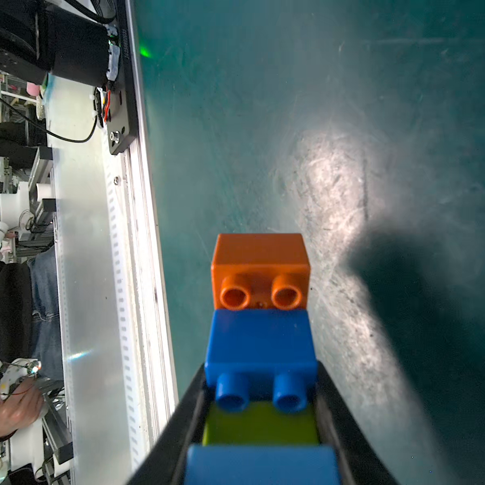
To grasp the orange brick at column 261, row 270, the gripper must open about 31 mm.
